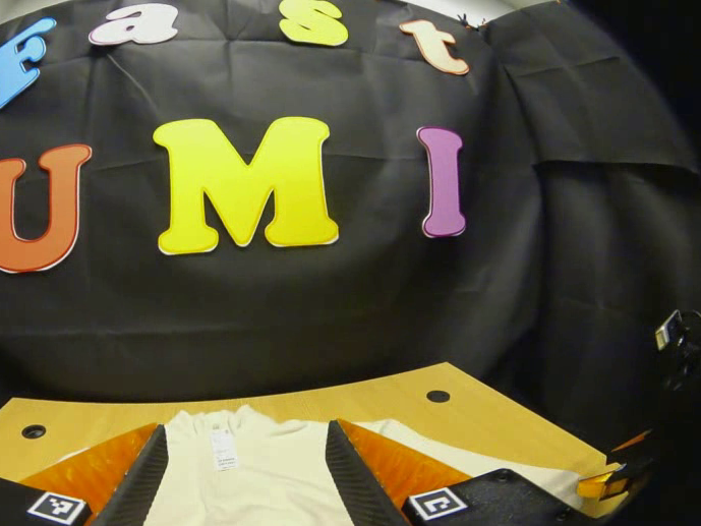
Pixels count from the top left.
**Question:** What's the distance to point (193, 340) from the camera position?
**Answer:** approx. 22.4 inches

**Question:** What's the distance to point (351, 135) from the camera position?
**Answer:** approx. 26.3 inches

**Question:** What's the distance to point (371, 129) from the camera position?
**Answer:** approx. 27.0 inches

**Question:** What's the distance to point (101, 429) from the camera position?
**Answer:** approx. 15.1 inches

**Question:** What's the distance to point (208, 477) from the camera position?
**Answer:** approx. 12.8 inches

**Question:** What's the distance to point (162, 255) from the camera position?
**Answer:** approx. 21.0 inches

